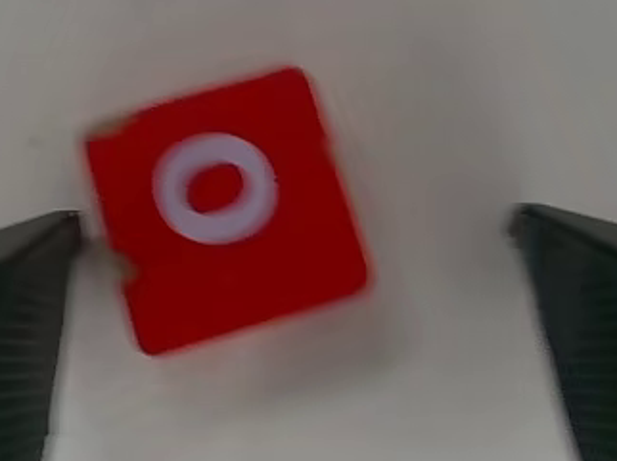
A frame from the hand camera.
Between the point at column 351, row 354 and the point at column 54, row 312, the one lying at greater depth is the point at column 351, row 354.
